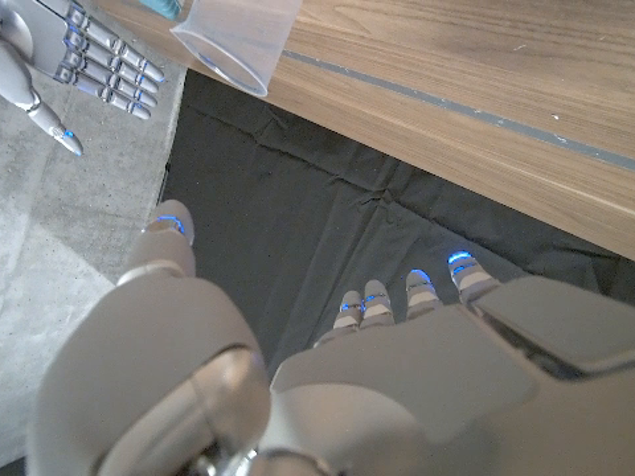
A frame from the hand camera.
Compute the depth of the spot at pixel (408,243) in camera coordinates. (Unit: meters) ~0.676 m
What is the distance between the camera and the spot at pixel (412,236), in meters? ~0.670 m
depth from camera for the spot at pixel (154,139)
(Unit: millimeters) ~930 mm
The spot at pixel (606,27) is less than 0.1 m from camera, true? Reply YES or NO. NO
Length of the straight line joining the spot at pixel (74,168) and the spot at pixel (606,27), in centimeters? ~102.1 cm
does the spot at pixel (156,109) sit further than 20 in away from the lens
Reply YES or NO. YES
